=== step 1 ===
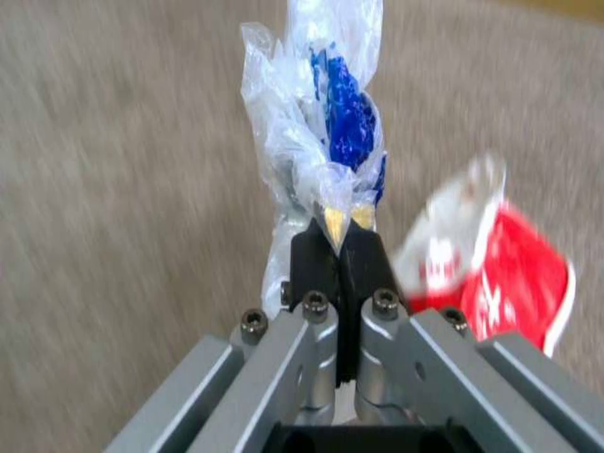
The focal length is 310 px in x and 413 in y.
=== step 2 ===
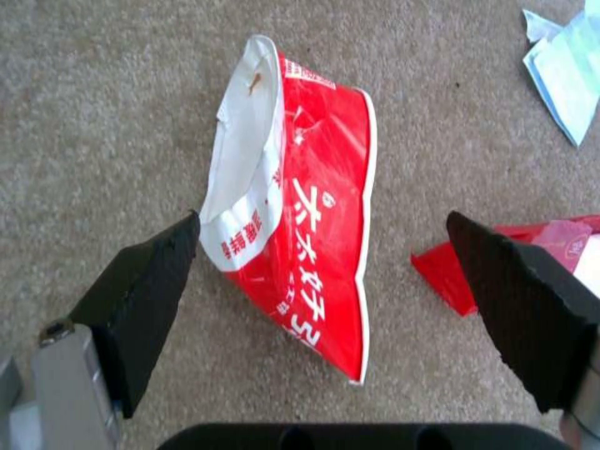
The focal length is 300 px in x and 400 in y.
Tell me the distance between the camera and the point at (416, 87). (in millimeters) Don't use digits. two hundred sixty-seven millimetres
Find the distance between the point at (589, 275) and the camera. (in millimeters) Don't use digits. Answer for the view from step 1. two hundred fifty-one millimetres
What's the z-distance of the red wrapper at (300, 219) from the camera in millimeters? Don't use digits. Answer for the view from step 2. one hundred seventy-six millimetres
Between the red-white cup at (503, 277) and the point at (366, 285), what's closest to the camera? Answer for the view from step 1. the point at (366, 285)
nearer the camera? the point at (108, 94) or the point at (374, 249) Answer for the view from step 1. the point at (374, 249)
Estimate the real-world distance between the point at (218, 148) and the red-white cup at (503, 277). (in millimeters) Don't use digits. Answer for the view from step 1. two hundred thirty-two millimetres
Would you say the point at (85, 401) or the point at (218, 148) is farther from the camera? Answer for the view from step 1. the point at (218, 148)
